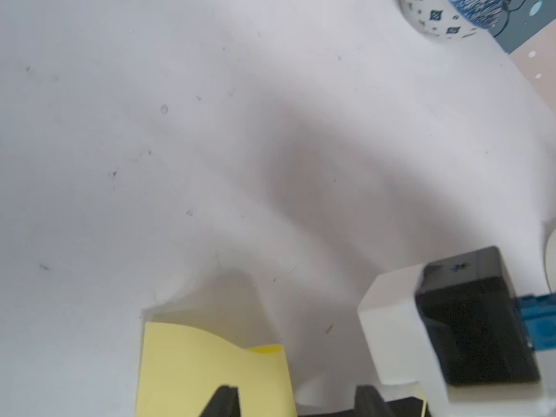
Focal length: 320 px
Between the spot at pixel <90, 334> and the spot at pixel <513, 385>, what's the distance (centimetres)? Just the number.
17.2
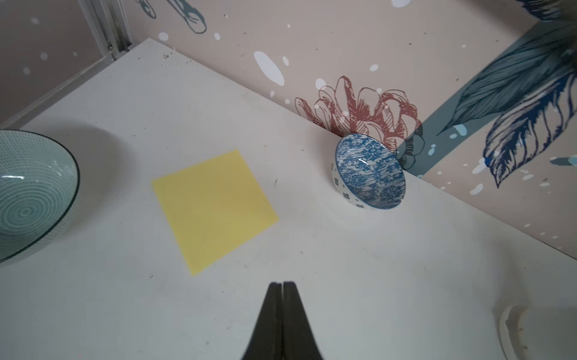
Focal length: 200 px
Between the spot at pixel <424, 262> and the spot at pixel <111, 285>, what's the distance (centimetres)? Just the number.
41.0
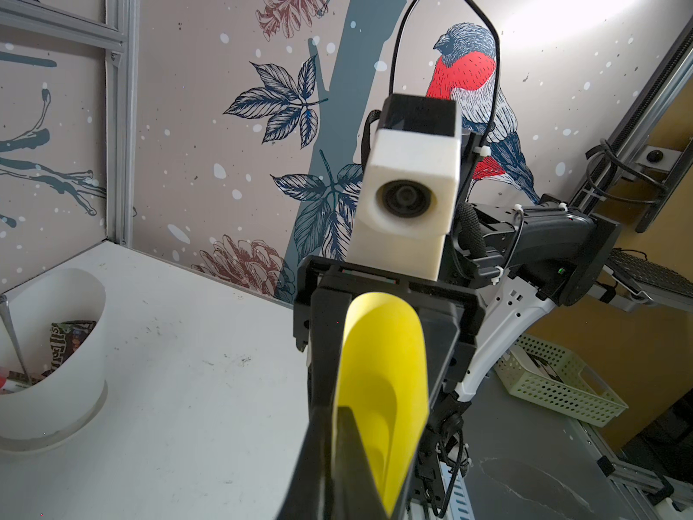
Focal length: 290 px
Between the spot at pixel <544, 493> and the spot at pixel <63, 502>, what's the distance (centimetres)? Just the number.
74.7
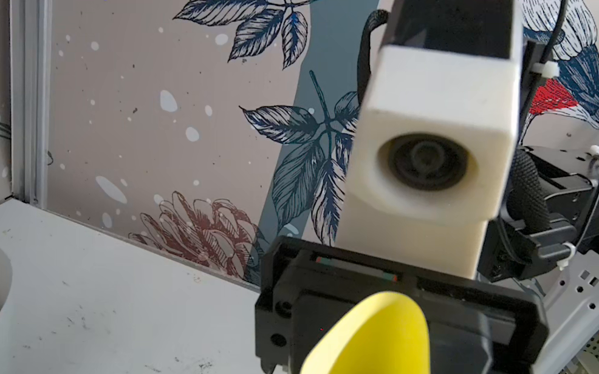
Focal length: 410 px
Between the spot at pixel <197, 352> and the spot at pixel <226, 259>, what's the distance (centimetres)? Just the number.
25.7
